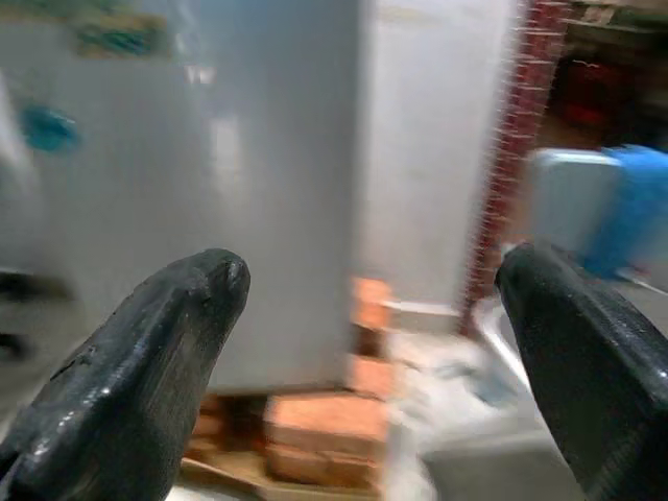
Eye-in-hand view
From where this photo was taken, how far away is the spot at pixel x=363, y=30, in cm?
42.5 cm.
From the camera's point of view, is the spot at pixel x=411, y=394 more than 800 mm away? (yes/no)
Yes.
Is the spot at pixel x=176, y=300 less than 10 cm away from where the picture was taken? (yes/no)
Yes.
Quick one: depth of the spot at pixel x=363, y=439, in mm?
779 mm.
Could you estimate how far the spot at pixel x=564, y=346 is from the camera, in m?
0.075 m.
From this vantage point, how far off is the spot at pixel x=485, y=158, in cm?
94.6 cm.
